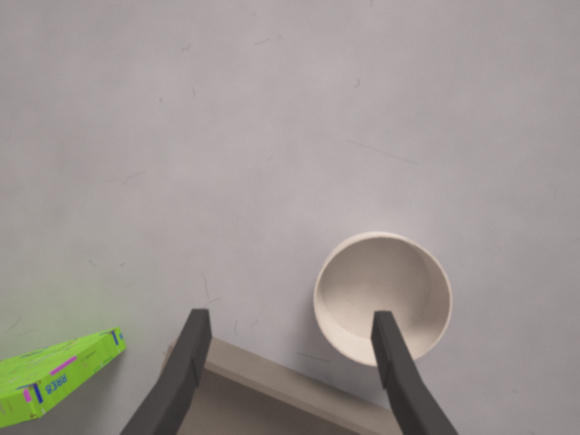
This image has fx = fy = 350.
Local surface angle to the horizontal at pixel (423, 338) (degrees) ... 87°
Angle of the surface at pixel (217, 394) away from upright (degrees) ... 90°
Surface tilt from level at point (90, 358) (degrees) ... 90°
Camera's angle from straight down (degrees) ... 8°
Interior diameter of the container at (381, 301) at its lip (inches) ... 2.4 inches
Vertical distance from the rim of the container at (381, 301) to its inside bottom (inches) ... 1.0 inches
